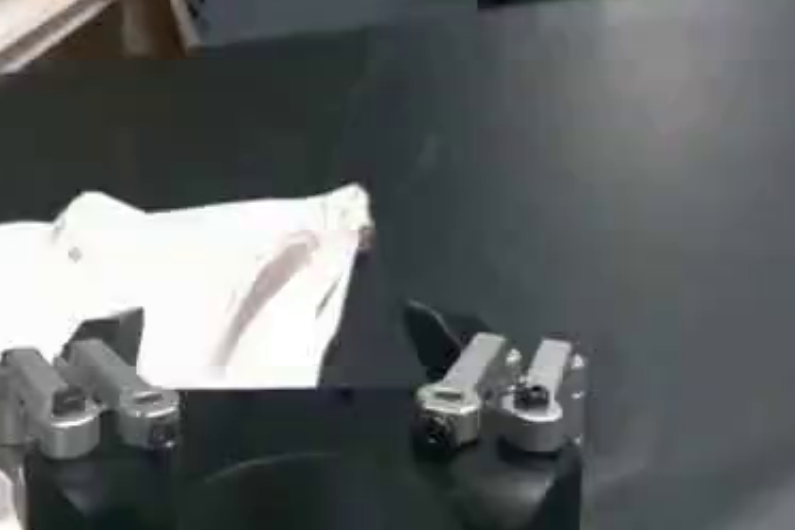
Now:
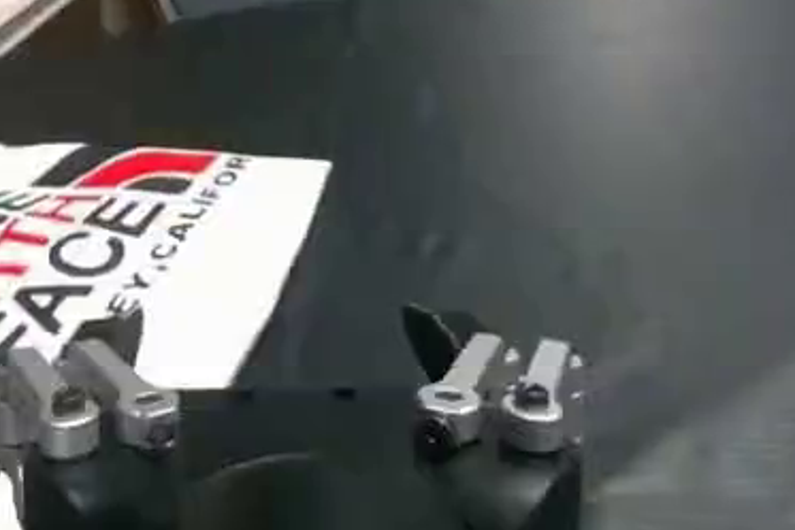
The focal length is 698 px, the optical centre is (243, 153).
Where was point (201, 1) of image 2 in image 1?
[228, 19]
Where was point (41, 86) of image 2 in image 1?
[52, 105]
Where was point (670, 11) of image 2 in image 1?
[691, 70]
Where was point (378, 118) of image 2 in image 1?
[382, 164]
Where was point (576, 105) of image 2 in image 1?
[586, 165]
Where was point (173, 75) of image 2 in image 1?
[182, 104]
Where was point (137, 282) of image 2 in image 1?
hidden
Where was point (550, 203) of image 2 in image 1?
[551, 271]
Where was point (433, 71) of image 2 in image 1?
[443, 118]
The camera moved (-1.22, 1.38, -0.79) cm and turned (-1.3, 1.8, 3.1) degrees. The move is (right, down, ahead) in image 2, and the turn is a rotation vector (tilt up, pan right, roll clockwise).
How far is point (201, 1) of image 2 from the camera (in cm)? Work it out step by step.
In image 1: (228, 19)
Lens distortion: small
Corrected for the turn = (228, 19) rotated by (1.3, -1.8, -3.1) degrees = (198, 4)
Parallax in x = 198 - 201 = -3 px, too small to triangulate
Depth by eye ≈ 374.5 cm
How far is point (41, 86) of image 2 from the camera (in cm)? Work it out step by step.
In image 1: (52, 105)
Lens distortion: small
Corrected for the turn = (52, 105) rotated by (1.3, -1.8, -3.1) degrees = (25, 100)
Parallax in x = 25 - 41 = -16 px
Pixels from centre = 25 - 243 = -218 px
Depth = (focal length · move right - pixels from centre · move ahead) / parallax = (698 · (-1.22) - (-218) · (-0.79)) / (-16) = (-851.56 - 172.22) / (-16) = -1023.78 / (-16) = 64.0 cm
